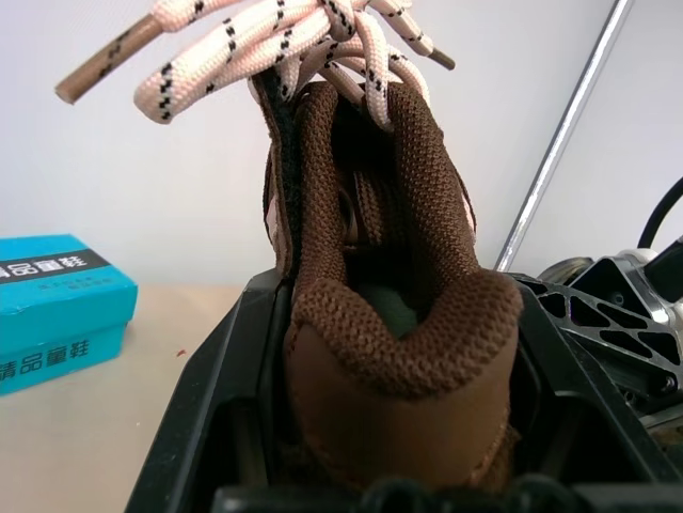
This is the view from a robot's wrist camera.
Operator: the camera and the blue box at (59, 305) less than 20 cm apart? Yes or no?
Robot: no
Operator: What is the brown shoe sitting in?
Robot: A black holder or fixture
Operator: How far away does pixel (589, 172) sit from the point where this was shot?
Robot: around 98.0 cm
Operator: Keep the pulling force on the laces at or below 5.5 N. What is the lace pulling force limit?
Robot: The lace pulling force limit is 5.5 N.
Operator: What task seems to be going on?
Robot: Handling or lacing a shoe
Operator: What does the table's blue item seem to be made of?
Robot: Cardboard
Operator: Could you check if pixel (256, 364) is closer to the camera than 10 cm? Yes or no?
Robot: yes
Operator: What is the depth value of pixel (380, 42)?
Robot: around 7.9 cm
